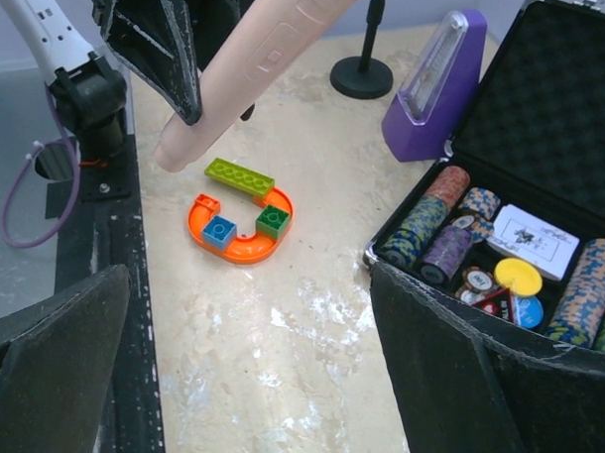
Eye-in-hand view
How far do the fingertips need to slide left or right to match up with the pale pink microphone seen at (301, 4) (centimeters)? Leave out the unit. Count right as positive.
+2.3
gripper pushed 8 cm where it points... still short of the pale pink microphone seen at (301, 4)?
yes
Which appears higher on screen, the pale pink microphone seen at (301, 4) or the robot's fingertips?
the pale pink microphone seen at (301, 4)
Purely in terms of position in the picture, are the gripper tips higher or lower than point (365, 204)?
lower
